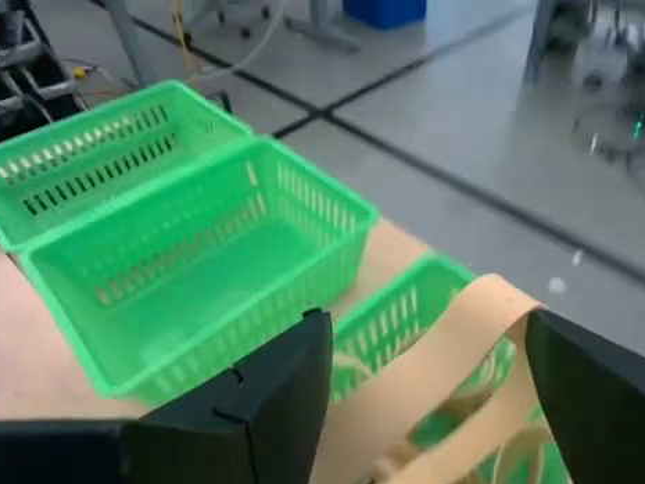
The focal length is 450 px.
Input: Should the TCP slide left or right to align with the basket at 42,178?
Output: left
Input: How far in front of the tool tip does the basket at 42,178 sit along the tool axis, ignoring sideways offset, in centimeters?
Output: 20.2 centimeters
